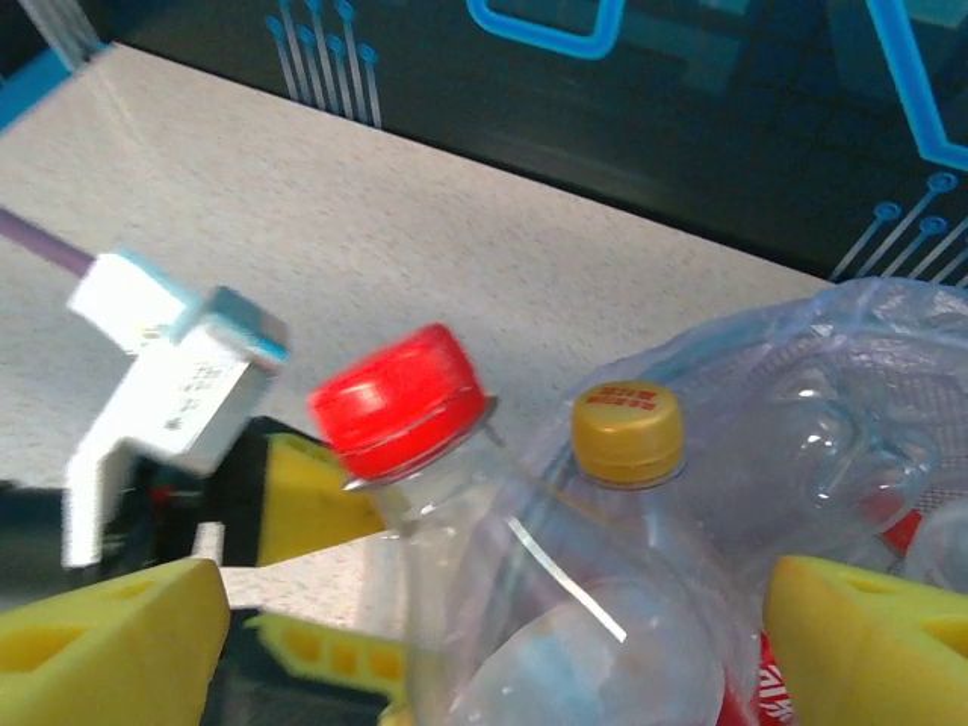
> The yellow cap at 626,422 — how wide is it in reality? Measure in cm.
3.0
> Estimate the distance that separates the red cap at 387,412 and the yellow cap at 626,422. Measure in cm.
7.6
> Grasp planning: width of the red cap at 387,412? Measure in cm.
2.9
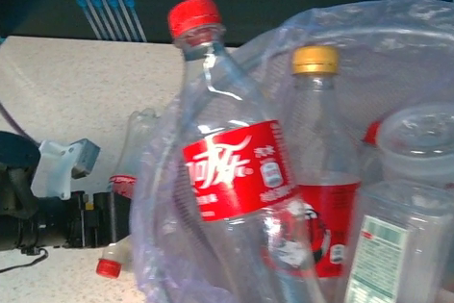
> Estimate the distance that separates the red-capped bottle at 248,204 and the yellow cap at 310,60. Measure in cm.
11.6
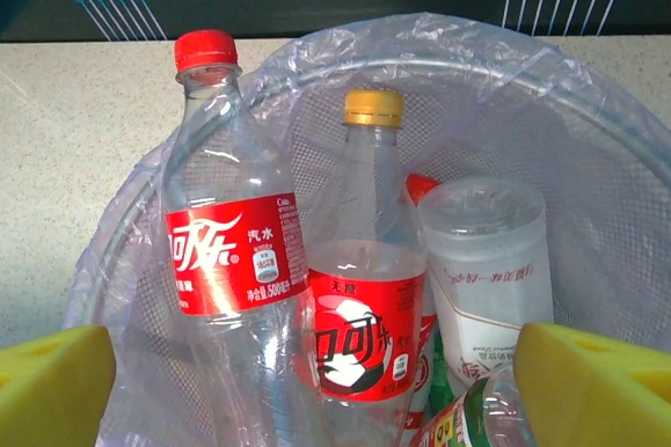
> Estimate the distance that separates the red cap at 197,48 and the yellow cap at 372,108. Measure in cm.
9.0
